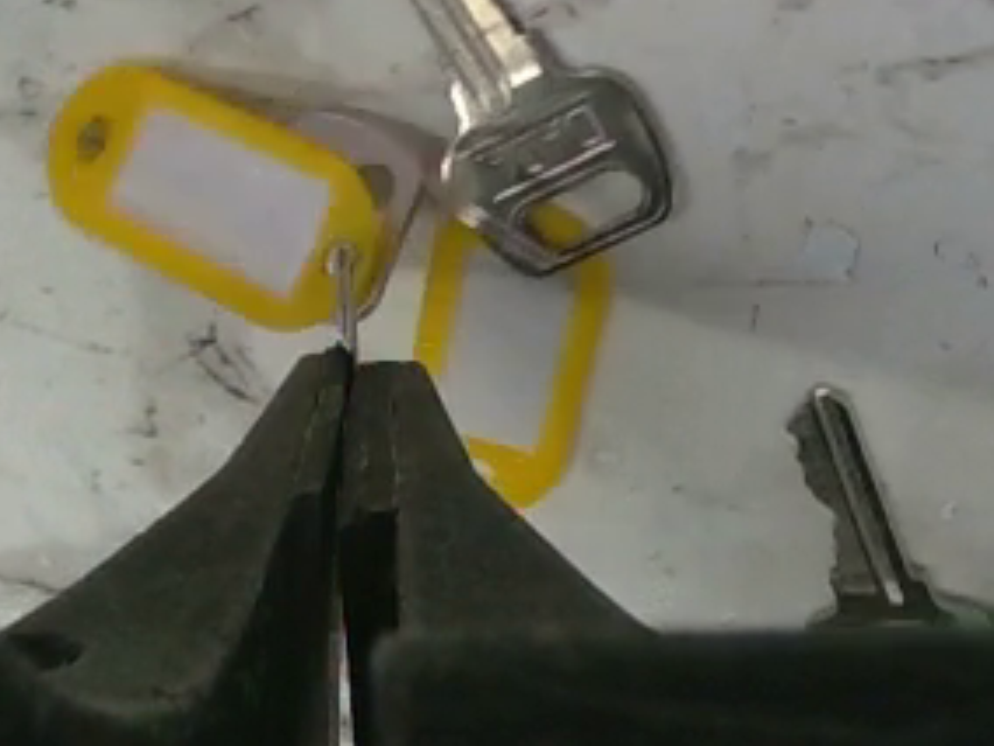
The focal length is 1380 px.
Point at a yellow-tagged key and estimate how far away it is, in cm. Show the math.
Position in the image: (229, 204)
Opposite edges: (62, 115), (375, 279)
Size in pixels = sqrt((375 - 62)^2 + (279 - 115)^2) = 353 px
Actual size: about 4.4 cm
Distance = focal length * actual size / size in pixels = 1380 * 4.4 / 353 = 17.2 cm
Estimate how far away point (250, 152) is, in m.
0.158
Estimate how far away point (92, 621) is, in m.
0.078
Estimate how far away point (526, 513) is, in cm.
18.6
